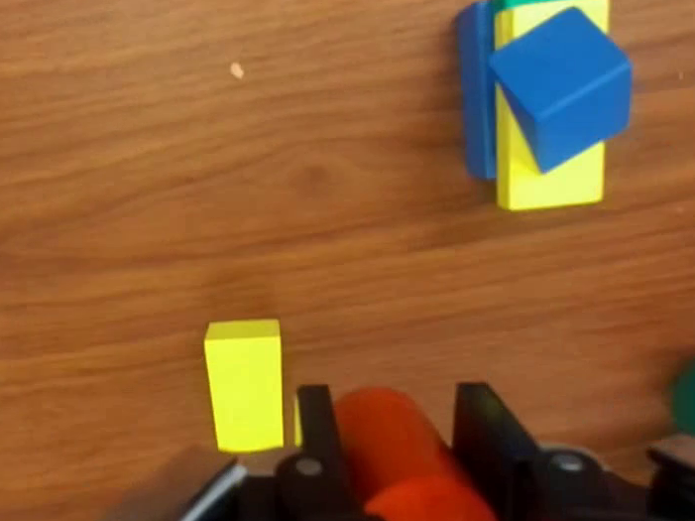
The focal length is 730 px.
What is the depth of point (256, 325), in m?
0.30
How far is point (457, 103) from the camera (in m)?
0.27
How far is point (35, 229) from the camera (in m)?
0.29
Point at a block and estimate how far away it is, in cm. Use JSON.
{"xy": [243, 340], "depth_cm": 28.5}
